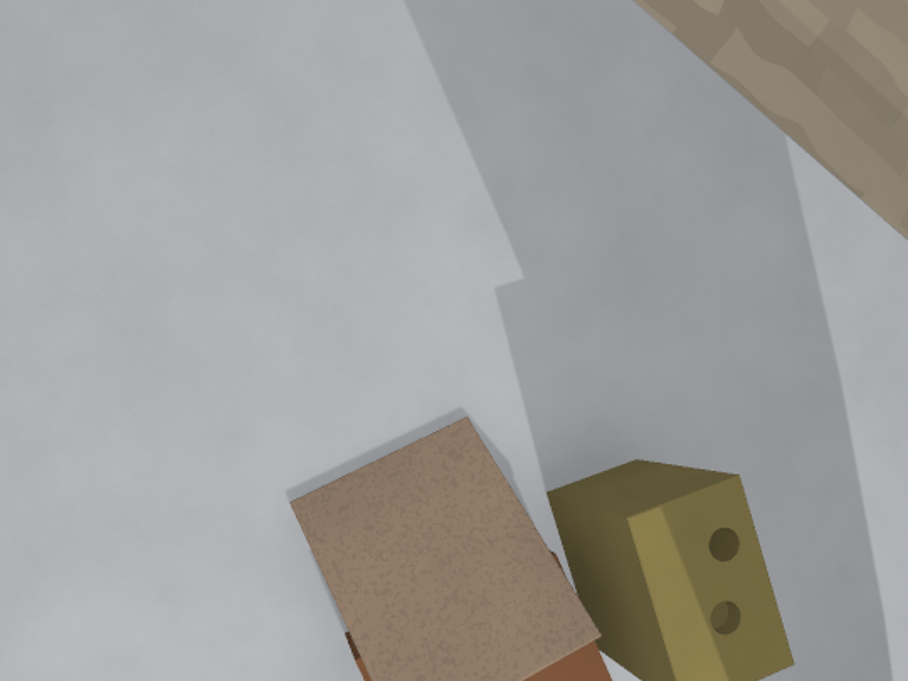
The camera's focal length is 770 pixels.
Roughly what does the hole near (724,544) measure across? 0.5 in
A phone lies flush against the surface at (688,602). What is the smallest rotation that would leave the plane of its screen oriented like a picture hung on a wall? 90 deg
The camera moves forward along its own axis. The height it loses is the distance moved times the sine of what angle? 75 deg
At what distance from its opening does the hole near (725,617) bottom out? 0.3 in
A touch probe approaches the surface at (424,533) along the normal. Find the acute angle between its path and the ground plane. 59 deg
